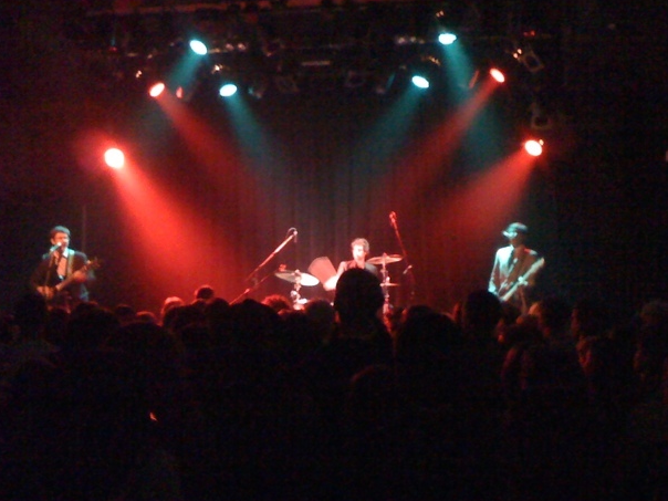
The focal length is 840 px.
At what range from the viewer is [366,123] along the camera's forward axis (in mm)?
12266

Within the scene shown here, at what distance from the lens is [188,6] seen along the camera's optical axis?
8.33 meters

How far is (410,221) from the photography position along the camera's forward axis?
12.2 m

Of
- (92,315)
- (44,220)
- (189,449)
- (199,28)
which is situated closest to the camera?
(189,449)

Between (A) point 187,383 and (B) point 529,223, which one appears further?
(B) point 529,223

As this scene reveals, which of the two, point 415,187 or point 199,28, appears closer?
point 199,28

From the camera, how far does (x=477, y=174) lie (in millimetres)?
11856

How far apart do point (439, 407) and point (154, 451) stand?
0.80 metres

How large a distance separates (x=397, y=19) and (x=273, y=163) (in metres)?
4.73

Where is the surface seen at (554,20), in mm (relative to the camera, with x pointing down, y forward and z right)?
(-2310, 8418, 2214)

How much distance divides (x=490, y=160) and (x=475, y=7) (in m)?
3.97

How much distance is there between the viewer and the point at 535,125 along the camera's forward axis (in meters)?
9.75

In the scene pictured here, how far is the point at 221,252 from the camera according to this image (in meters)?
12.5

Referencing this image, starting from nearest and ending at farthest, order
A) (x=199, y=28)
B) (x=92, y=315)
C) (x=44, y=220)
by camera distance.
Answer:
(x=92, y=315)
(x=199, y=28)
(x=44, y=220)

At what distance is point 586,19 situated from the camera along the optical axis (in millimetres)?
8286

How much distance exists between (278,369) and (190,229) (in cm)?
1013

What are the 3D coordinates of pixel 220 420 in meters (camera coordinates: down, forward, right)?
(0.49, 2.44, -0.33)

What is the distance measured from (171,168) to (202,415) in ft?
33.4

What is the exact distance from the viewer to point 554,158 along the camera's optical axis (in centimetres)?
1083

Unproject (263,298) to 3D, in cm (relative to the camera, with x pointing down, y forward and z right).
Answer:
(69, 1222, -102)

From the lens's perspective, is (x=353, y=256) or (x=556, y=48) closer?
(x=556, y=48)

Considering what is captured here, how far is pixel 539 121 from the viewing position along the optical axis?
9677 mm

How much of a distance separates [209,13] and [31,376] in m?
6.18
